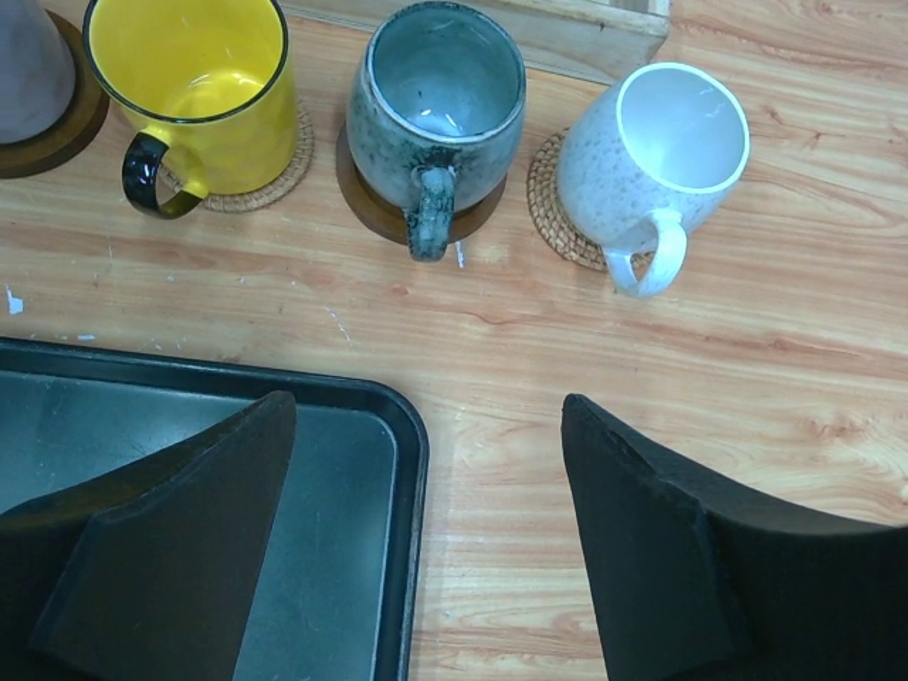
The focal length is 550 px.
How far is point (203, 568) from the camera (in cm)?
9.5
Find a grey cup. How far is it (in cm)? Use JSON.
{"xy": [440, 85], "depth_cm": 33.4}
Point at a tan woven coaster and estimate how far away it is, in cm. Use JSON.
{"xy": [247, 202], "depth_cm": 32.7}
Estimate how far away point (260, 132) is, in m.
0.27
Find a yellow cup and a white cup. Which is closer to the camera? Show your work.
Yellow cup: at (196, 71), depth ≈ 31.1 cm
White cup: at (657, 152), depth ≈ 34.4 cm
Compare the depths: 31.1 < 34.4
Answer: yellow cup
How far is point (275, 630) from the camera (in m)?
0.29
